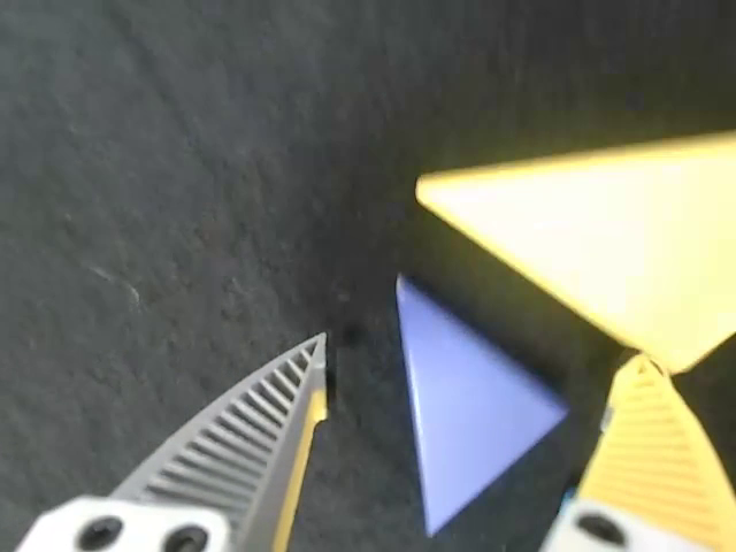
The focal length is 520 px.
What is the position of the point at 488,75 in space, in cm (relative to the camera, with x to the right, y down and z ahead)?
(2.4, -3.5, 9.6)

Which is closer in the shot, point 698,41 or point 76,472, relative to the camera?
point 698,41

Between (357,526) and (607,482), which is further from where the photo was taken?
(357,526)

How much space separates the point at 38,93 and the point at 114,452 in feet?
0.287

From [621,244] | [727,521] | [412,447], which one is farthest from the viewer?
[412,447]

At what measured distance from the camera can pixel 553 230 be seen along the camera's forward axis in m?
0.099

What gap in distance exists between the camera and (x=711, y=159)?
0.312 feet

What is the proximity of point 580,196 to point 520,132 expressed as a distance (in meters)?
0.016

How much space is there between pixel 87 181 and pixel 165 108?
0.024 m

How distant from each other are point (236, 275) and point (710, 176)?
3.73 inches

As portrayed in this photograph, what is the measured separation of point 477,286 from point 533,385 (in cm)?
2.5

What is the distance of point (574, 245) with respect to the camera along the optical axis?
0.100 metres

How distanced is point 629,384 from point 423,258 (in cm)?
4.6

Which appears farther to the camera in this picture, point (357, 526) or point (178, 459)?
point (357, 526)

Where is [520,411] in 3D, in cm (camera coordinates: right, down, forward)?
(3.5, 3.0, 11.2)

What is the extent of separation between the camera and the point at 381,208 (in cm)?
10.7

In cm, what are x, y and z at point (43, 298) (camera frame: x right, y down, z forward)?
(-7.3, 0.7, 12.3)

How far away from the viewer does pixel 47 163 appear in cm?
11.2

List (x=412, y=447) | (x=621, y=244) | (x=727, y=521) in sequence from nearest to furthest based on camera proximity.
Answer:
1. (x=727, y=521)
2. (x=621, y=244)
3. (x=412, y=447)

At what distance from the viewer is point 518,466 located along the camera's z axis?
0.122m

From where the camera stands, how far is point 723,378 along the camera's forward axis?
110 millimetres

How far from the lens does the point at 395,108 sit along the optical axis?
100 mm

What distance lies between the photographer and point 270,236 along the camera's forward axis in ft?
0.364
